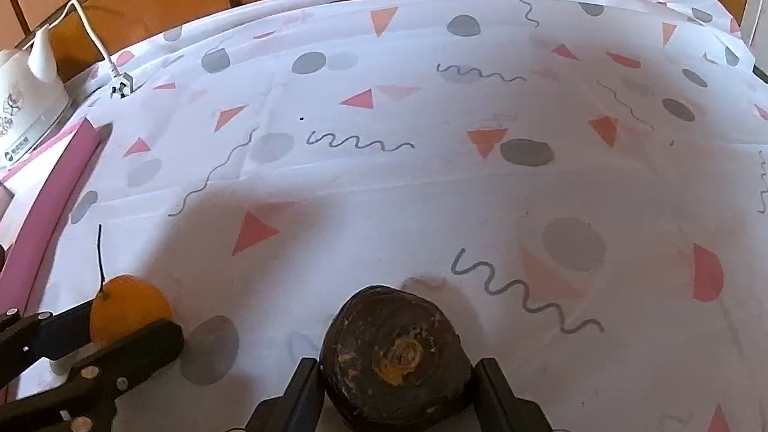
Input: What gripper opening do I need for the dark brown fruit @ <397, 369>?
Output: 4.5 cm.
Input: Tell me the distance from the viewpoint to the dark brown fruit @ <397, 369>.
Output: 11.0 cm.
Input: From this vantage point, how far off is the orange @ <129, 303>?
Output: 12.3 cm.
